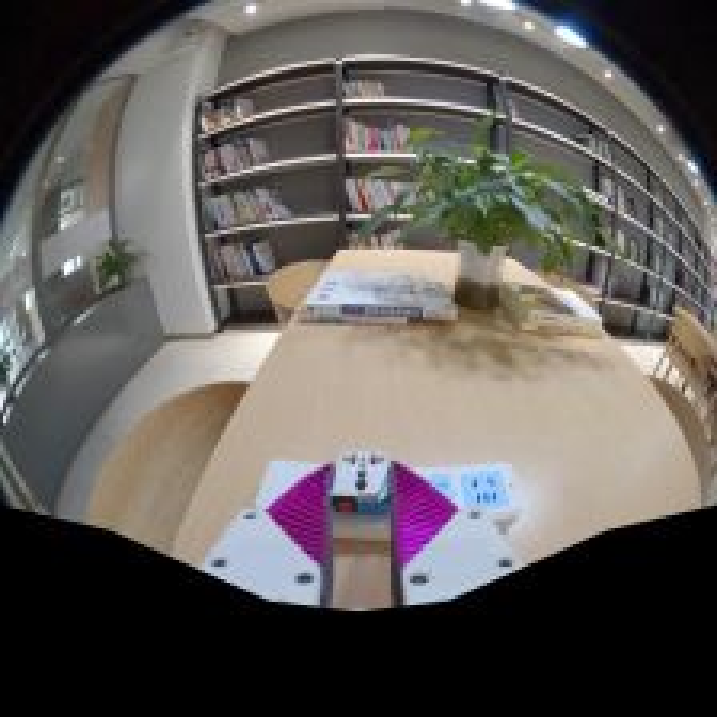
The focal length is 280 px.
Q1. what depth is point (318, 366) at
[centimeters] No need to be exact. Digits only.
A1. 37

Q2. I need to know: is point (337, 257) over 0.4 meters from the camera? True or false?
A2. true

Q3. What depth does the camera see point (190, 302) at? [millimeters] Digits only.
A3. 1905

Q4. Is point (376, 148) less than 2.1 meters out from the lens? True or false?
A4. true

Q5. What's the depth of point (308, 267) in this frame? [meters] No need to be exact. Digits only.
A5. 0.93

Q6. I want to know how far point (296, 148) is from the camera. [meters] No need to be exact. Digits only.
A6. 1.55

